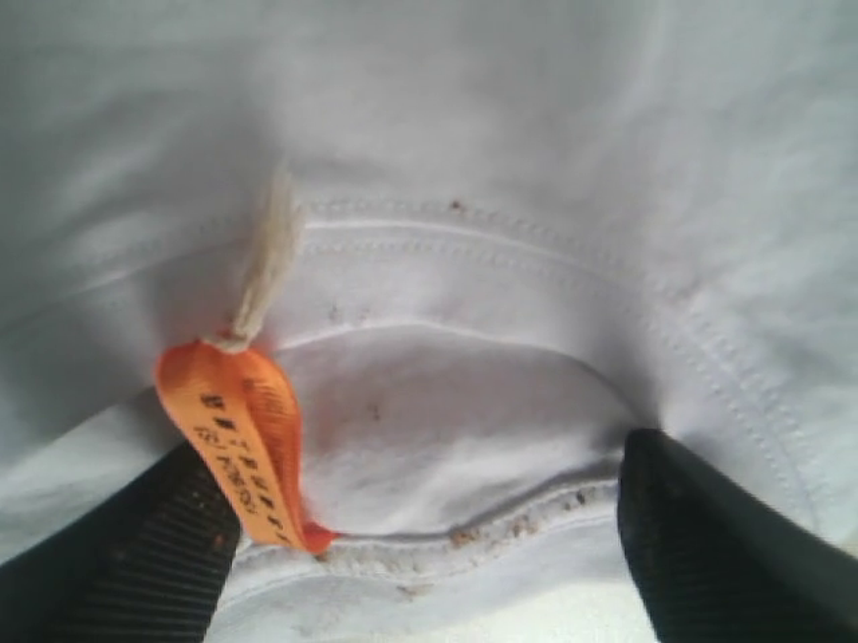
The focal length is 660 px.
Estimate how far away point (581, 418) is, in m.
0.11
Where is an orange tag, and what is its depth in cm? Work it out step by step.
Position in the image: (231, 402)
Endpoints: (212, 472), (299, 414)
Size in the image = sqrt((299 - 212)^2 + (472 - 414)^2) = 105 px
Real size: about 1.6 cm
Distance from the camera = focal length * real size / size in the image = 660 * 1.6 / 105 = 10.1 cm
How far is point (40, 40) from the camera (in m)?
0.07
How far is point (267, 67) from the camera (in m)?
0.08
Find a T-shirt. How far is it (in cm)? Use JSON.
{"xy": [582, 235], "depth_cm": 9.2}
